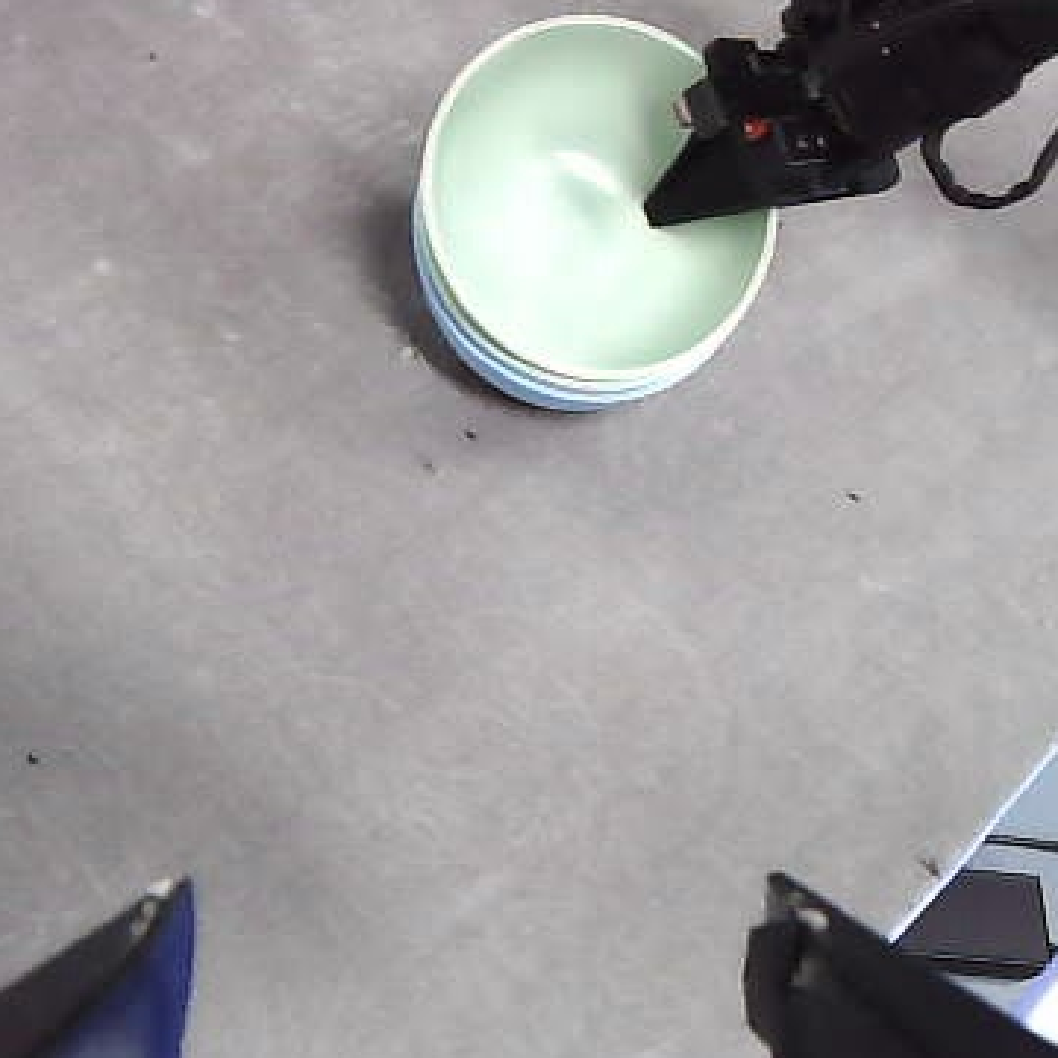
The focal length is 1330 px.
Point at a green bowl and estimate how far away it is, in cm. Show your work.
Pixel: (551, 145)
Edge pixels: (510, 37), (662, 368)
Size in pixels = sqrt((662 - 510)^2 + (368 - 37)^2) = 364 px
Physical size ≈ 13.9 cm
Depth = focal length * physical size / size in pixels = 1330 * 13.9 / 364 = 50.8 cm
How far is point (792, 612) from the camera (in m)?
0.549
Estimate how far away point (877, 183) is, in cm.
50.7
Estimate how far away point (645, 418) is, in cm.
57.9
